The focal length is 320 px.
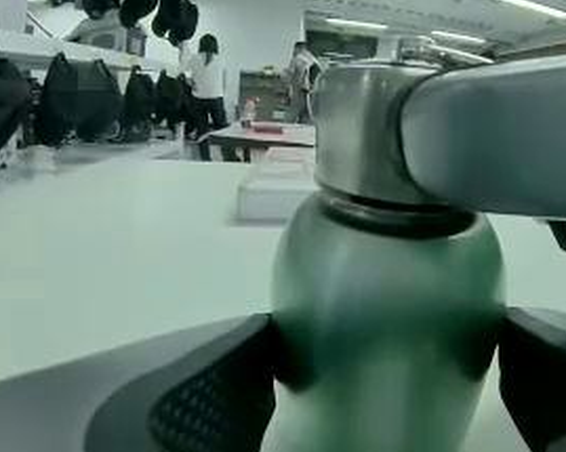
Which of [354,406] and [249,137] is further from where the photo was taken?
[249,137]

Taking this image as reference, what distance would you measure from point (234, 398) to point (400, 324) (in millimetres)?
56

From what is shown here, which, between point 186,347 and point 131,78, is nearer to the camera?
point 186,347

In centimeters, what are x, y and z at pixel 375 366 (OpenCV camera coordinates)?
(2.4, 4.0, 8.5)

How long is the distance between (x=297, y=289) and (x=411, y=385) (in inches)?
1.71

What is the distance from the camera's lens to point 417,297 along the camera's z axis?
3.00 inches

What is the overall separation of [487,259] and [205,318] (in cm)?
17.0

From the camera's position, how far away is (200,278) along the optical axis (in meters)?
0.246

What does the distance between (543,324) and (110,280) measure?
0.260 meters

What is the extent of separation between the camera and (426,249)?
75 millimetres

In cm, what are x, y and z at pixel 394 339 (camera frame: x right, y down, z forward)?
(2.8, 3.1, 8.0)

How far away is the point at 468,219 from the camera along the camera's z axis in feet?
0.255

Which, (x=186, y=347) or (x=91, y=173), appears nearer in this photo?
(x=186, y=347)

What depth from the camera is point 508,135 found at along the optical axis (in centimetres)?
3.6

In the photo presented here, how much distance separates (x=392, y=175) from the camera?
0.070 m

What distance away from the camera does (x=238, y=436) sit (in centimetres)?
10.1

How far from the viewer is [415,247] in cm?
7.6

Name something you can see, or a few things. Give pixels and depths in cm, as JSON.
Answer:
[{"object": "pale green bottle", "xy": [388, 341], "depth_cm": 8.1}]
